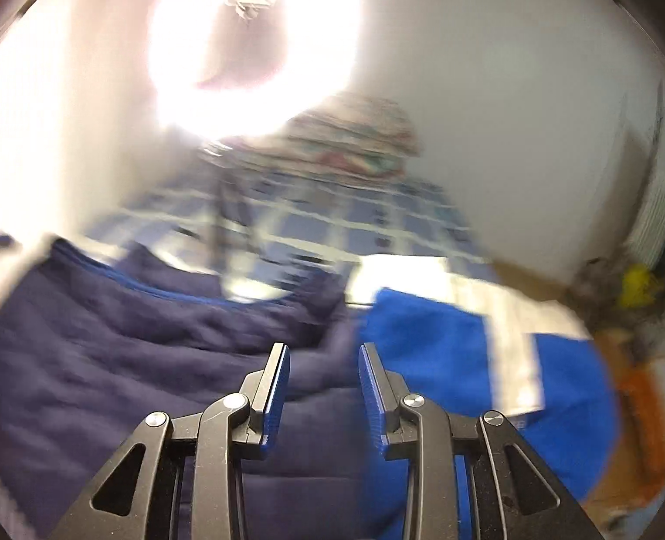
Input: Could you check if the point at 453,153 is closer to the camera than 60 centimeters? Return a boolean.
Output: false
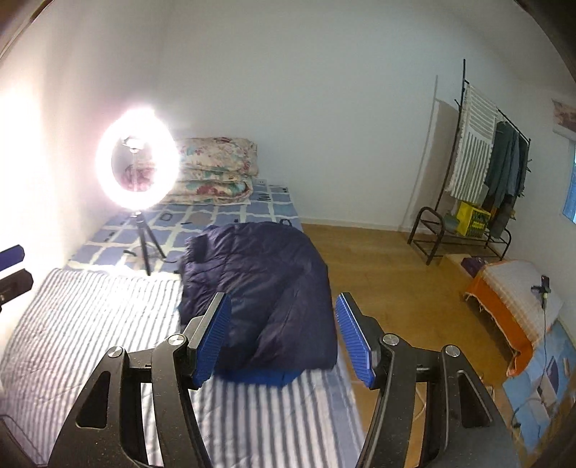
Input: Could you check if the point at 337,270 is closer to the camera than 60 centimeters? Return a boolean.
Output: false
